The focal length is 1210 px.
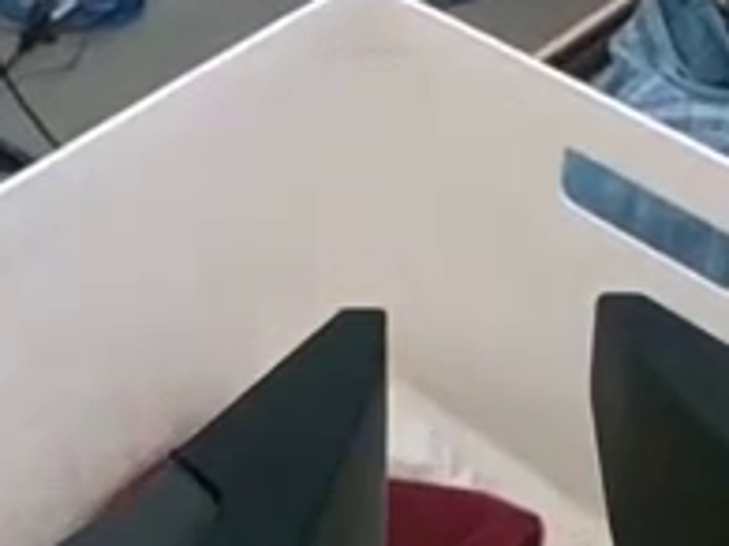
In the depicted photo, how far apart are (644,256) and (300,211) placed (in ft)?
0.462

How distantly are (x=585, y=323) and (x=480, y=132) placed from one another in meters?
0.090

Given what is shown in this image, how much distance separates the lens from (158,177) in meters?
0.427

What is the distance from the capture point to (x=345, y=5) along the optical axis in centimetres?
46.8

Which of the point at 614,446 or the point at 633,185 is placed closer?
the point at 614,446

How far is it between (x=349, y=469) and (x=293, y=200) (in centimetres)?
41.9

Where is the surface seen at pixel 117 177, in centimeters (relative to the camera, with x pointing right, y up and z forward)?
(-8.3, 3.3, 41.1)

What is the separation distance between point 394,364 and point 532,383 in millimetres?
82

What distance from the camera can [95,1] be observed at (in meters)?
2.268

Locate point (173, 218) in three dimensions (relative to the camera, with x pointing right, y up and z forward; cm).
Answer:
(-6.9, 2.0, 44.0)

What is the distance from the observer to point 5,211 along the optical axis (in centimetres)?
38.0

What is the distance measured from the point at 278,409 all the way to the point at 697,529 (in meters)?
0.029

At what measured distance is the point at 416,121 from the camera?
1.636 feet

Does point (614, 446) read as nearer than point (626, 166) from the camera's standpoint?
Yes

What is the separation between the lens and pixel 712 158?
418mm

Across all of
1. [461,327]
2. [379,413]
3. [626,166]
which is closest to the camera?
[379,413]

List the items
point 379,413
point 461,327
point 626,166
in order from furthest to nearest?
point 461,327, point 626,166, point 379,413

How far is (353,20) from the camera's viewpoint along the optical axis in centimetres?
47.4

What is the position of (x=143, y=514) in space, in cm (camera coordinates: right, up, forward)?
(-1.2, -1.3, 6.9)

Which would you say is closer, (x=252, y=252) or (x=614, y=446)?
(x=614, y=446)

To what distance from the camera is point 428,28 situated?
469 millimetres

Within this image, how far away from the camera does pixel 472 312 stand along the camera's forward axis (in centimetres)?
54.0

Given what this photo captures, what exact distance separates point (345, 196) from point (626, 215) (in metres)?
0.127
